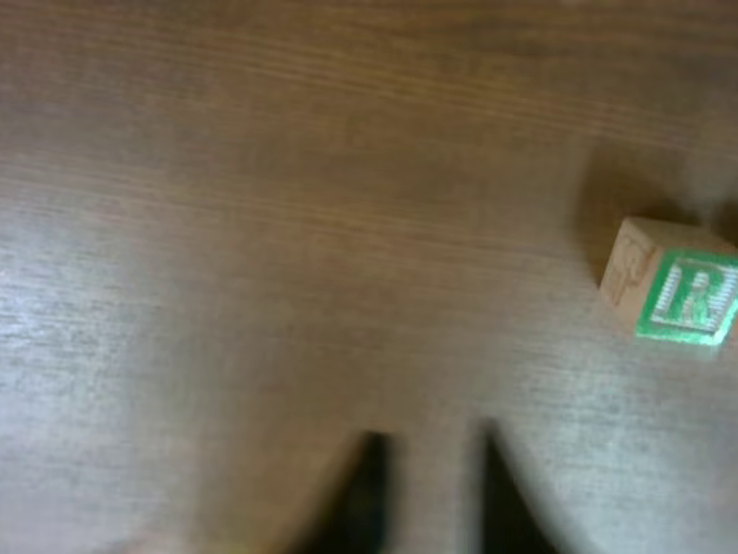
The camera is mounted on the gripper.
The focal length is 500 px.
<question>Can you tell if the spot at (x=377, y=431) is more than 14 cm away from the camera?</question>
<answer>Yes.</answer>
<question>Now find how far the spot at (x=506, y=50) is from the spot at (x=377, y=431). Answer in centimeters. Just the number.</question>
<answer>15.1</answer>
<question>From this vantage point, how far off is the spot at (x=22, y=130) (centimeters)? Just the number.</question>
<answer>16.9</answer>
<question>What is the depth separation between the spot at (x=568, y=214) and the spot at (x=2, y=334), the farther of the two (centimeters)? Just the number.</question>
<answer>3.5</answer>
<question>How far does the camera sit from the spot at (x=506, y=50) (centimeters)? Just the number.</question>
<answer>14.8</answer>
